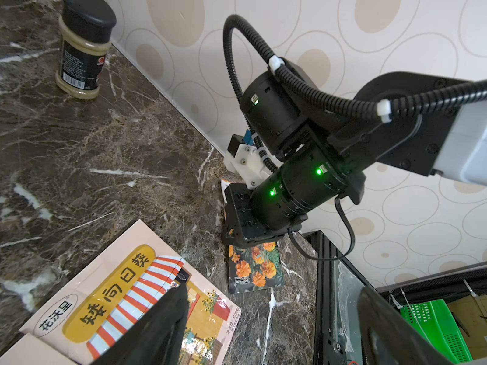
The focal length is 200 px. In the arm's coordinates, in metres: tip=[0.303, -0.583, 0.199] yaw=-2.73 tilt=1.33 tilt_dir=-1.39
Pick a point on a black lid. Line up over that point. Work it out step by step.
Black lid: pixel (89, 17)
Spot straight below the gripper: (136, 346)
Error right in the picture ~ -0.171 m
Error up in the picture ~ 0.209 m
Picture right, in the arm's axes = (cos(yaw), sin(yaw)) = (cos(-2.73), sin(-2.73)) = (-0.916, -0.400)
Picture up, in the arm's axes = (-sin(yaw), cos(yaw)) = (0.400, -0.916)
Move = error right * picture right + error up * picture up = -0.171 * (-0.916, -0.400) + 0.209 * (0.400, -0.916) = (0.240, -0.123) m
Goal = tip + move = (0.303, -0.583) + (0.240, -0.123) = (0.543, -0.706) m
Distance to move = sqrt(0.240**2 + (-0.123)**2) = 0.270 m
Lined up before moving (within 0.02 m)? 0.270 >= 0.02, so no
